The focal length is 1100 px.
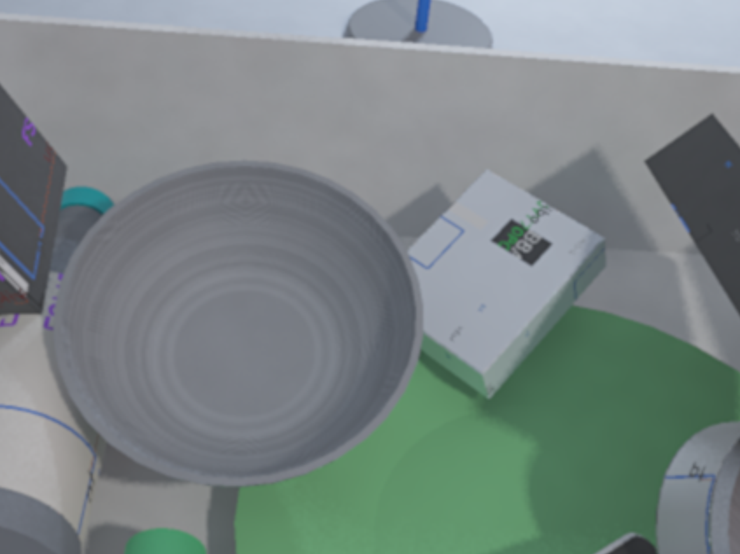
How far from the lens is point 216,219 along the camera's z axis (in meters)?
0.48

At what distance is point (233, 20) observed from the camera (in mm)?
771

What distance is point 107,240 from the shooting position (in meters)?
0.45

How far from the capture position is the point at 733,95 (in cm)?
54.3

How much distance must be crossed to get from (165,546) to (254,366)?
9.1 cm

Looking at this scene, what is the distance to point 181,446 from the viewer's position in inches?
16.97

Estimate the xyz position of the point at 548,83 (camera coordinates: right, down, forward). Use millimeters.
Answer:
(88, -96, 537)

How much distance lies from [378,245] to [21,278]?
0.14 meters

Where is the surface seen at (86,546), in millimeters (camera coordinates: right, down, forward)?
(-113, 107, 440)

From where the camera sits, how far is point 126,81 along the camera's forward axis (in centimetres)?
53.4

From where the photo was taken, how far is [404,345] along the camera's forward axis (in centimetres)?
43.8

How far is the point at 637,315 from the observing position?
570 mm

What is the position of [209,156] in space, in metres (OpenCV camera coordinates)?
(-0.083, -0.062, 0.565)

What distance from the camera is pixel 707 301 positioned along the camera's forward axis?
1.914 ft
